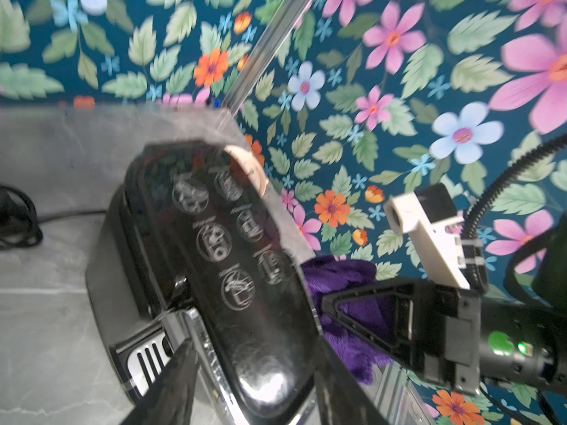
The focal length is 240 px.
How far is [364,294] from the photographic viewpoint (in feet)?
0.671

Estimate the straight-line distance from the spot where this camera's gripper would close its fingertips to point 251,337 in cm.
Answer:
4.8

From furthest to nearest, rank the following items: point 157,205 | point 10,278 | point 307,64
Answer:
point 307,64, point 10,278, point 157,205

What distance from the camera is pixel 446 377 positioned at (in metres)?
0.166

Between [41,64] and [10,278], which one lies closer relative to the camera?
[10,278]

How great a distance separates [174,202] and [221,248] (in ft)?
0.136

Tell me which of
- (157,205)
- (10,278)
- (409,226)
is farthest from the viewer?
(10,278)

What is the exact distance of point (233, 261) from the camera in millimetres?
150

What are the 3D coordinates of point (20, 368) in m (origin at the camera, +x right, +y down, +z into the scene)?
(-0.267, 0.149, 0.213)

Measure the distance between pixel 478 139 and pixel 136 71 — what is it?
22.85 inches

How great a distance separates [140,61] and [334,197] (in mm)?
467

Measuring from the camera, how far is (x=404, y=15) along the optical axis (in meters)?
0.414

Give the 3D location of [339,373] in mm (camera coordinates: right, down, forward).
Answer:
(17, 46, 75)

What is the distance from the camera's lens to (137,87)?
0.419m

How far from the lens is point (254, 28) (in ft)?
1.601

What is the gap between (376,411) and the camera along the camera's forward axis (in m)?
0.064

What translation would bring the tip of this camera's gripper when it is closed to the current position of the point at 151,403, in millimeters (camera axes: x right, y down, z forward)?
(-25, -4, -35)

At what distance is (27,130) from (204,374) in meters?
0.414

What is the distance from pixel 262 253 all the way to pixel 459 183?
0.437 meters

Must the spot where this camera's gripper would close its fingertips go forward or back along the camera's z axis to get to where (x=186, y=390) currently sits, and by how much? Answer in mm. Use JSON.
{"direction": "back", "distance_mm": 20}

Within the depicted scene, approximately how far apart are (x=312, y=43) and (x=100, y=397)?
64.0cm

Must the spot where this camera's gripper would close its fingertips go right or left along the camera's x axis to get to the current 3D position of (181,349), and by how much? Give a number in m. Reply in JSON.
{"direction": "left", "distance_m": 0.027}

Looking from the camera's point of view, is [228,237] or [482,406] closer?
[228,237]

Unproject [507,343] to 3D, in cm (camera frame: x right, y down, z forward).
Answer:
(14.8, 8.2, 17.6)

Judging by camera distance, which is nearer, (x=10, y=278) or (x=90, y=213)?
(x=10, y=278)

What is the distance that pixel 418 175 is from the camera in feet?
1.580

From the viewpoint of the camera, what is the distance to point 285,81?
562mm
